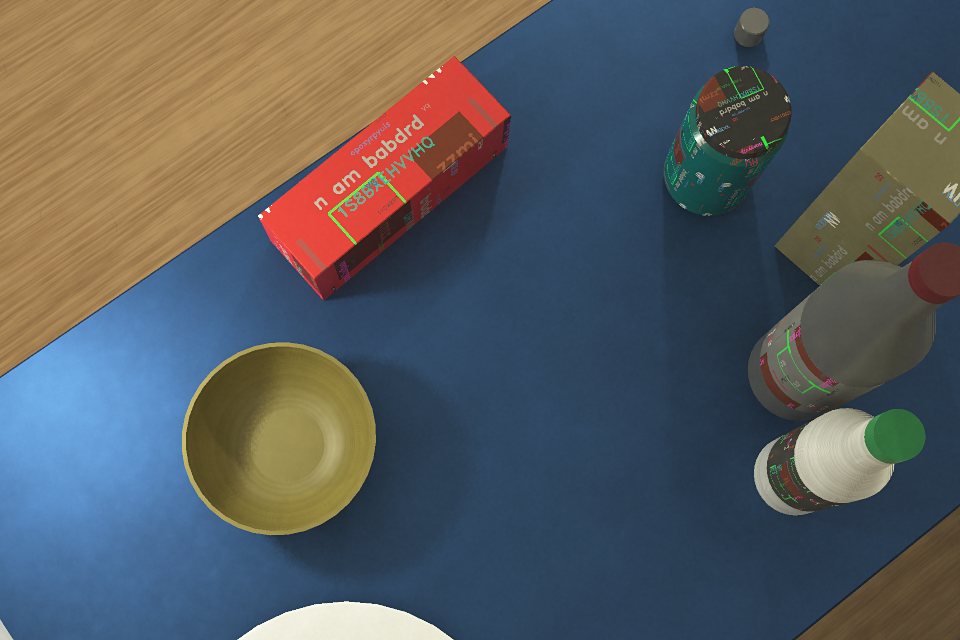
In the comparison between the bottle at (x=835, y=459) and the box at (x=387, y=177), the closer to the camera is the bottle.
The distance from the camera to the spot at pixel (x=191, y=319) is 96 cm.
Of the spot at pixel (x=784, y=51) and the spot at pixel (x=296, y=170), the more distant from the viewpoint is the spot at pixel (x=296, y=170).
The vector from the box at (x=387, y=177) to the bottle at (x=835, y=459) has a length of 38 cm.
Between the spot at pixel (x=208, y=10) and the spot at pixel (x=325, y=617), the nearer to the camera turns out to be the spot at pixel (x=325, y=617).
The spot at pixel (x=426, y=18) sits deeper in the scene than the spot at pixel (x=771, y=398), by 78 cm.
